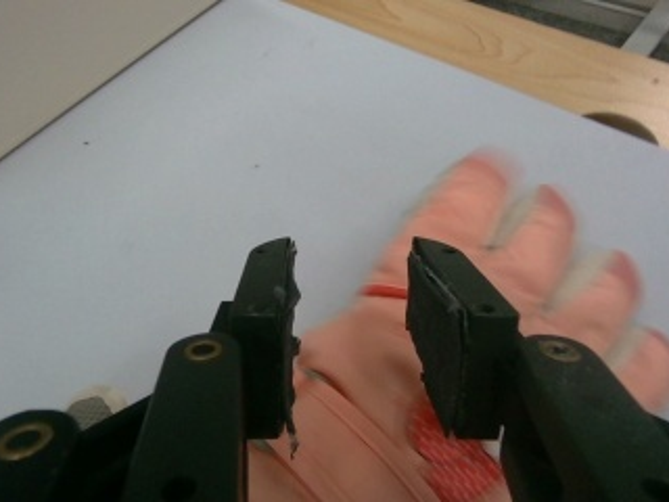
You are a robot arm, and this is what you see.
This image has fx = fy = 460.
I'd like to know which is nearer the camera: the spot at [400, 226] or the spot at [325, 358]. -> spot at [325, 358]
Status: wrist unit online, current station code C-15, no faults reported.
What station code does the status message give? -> C-15
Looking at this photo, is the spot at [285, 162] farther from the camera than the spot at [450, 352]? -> Yes
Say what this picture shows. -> A black two-jawed gripper is open above a salmon-orange glove on a white surface.
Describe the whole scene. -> Two black gripper jaws reach in from the bottom of the view, with a salmon-orange glove with red and grey parts below and to the right of them. The glove is on a plain white surface, and its fingertips look blurred. A light wooden edge runs across the top right, and a beige panel fills the top left corner.
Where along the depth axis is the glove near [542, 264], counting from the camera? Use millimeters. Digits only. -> 200
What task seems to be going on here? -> Possibly picking up a glove
